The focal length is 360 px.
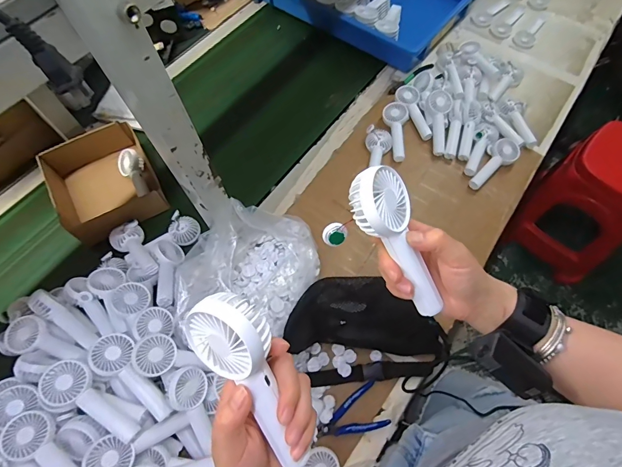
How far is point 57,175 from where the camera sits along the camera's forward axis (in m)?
0.78

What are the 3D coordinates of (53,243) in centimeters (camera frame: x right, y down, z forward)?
(-48.6, 1.8, 72.6)

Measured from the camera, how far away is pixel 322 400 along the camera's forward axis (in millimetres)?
598

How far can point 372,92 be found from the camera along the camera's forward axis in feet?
2.90

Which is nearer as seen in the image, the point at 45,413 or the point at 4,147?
the point at 45,413

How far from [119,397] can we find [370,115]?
72.8 centimetres

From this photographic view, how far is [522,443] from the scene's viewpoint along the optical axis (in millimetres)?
222

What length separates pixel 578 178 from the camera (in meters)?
1.08

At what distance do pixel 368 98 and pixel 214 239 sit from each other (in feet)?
1.77

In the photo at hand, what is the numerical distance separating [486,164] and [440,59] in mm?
328

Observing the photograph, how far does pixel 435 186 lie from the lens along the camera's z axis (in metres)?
0.77

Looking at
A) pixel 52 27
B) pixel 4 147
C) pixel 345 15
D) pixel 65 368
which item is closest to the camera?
pixel 52 27

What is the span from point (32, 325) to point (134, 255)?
0.586 feet

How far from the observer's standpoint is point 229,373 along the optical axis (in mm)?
252

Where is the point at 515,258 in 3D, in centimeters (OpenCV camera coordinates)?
(82.5, 9.9, 141.1)

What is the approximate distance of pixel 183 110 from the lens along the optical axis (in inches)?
16.15

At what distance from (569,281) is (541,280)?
0.09 metres

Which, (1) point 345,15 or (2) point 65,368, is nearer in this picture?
(2) point 65,368

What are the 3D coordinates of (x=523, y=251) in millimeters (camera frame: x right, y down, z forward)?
(844, 72, 1389)

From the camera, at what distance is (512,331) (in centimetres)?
31.9

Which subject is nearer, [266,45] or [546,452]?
[546,452]

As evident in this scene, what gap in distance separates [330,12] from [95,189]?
0.69 meters

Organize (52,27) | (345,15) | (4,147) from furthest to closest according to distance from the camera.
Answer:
(345,15)
(4,147)
(52,27)
